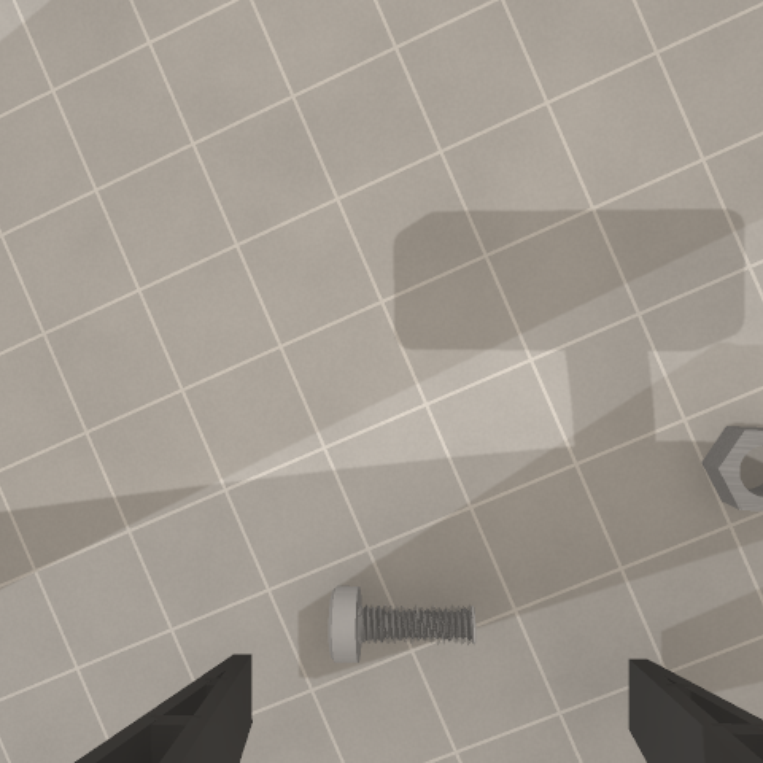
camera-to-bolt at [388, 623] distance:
14 centimeters
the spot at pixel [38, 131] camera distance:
15 centimeters
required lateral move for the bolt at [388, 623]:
Left
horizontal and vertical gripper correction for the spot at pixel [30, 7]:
Left: 9 centimeters and up: 15 centimeters
